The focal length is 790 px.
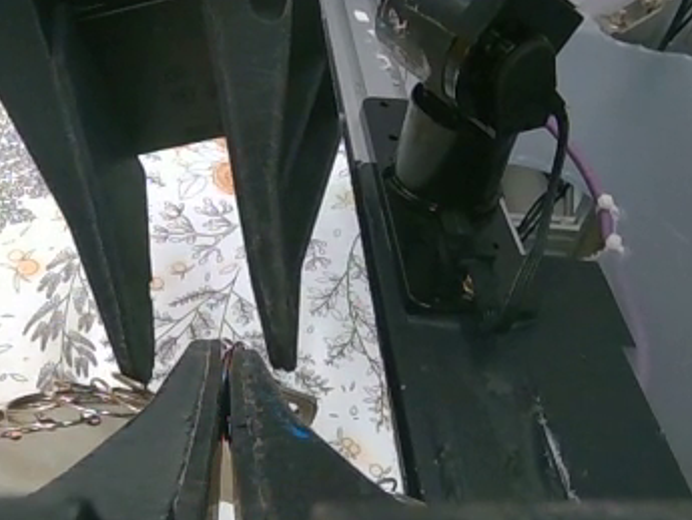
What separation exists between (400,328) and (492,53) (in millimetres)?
137

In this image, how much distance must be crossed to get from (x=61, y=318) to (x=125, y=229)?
19.7cm

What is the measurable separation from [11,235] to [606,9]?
554mm

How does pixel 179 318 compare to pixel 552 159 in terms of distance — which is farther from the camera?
pixel 552 159

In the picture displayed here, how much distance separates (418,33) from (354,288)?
12.9 cm

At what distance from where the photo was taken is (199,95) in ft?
0.672

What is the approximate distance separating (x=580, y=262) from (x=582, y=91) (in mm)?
208

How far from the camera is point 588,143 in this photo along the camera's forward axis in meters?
0.560

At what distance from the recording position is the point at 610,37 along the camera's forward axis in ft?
2.303

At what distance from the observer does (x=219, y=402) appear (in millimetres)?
109

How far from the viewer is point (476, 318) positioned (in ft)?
1.347

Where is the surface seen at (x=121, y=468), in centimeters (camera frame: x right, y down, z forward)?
(-2.4, 2.3, 8.2)

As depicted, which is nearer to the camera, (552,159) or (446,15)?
(446,15)

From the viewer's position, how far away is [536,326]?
1.356 ft

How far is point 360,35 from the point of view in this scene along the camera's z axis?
628 mm

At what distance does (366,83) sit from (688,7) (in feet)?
0.984

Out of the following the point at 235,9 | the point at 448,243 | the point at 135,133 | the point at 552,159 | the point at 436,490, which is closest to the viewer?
the point at 235,9

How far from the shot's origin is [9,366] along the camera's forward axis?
33.0cm

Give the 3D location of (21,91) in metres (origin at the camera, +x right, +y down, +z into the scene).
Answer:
(-0.069, -0.036, 0.161)

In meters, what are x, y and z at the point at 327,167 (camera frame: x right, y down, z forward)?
(-0.005, -0.025, 0.217)

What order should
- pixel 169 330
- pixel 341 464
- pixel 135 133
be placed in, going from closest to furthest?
pixel 341 464
pixel 135 133
pixel 169 330

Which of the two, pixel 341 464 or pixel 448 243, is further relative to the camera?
pixel 448 243

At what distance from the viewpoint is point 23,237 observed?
0.391 meters
